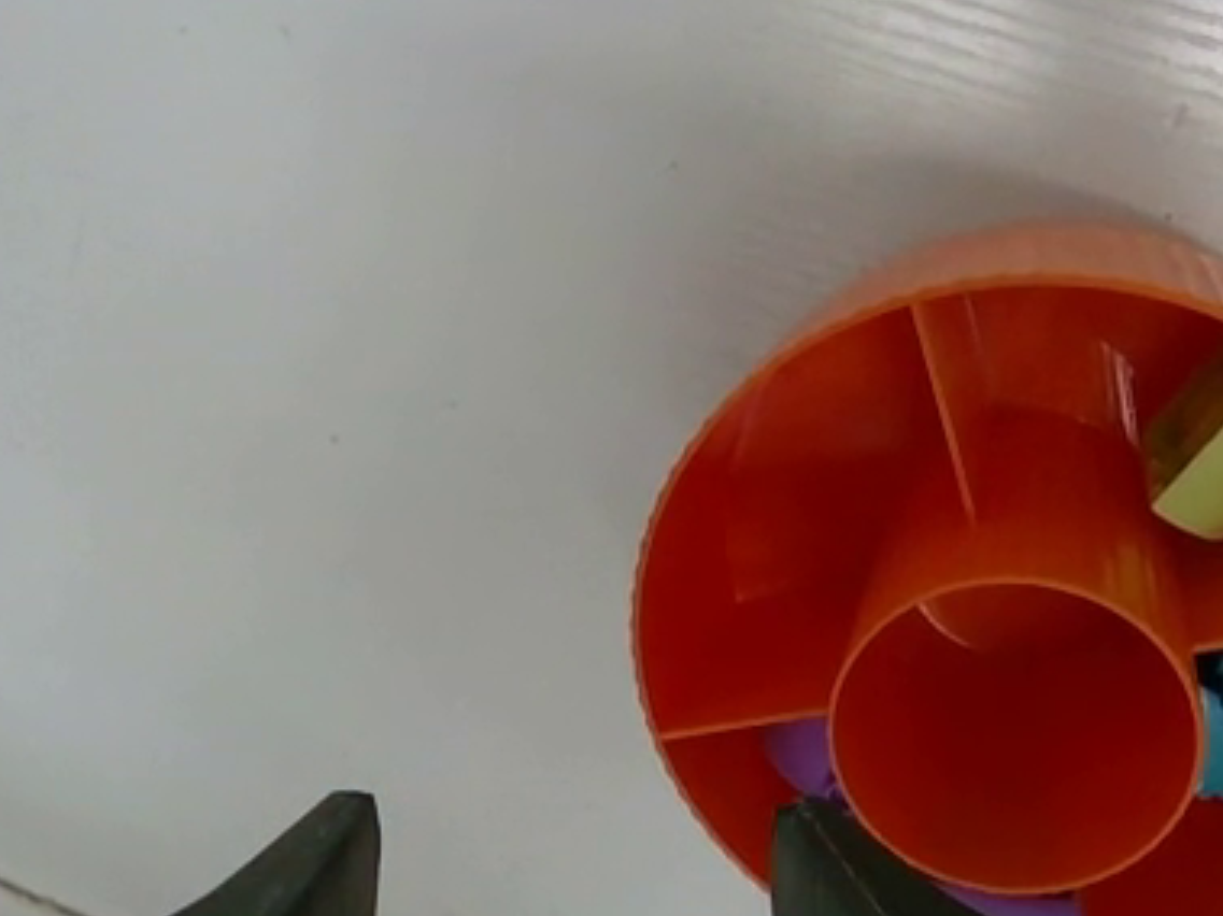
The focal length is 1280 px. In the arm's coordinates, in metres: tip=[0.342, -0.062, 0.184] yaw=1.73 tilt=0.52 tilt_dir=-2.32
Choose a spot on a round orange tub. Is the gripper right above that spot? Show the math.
Round orange tub: at (911, 549)
Spot straight below the gripper: (827, 417)
Gap right in the picture ≈ 0.028 m
Gap up in the picture ≈ -0.001 m
Picture right, in the arm's axes = (cos(yaw), sin(yaw)) = (cos(1.73), sin(1.73)) = (-0.159, 0.987)
Picture up, in the arm's axes = (-sin(yaw), cos(yaw)) = (-0.987, -0.159)
Move = gap right · picture right + gap up · picture up = 0.028 · (-0.159, 0.987) + (-0.001) · (-0.987, -0.159) = (-0.003, 0.028) m
Target = tip + move = (0.342, -0.062) + (-0.003, 0.028) = (0.339, -0.034) m
Distance to move = √((-0.003)² + 0.028²) = 0.028 m
Lined up (within 0.02 m)? 0.028 ≥ 0.02, so no
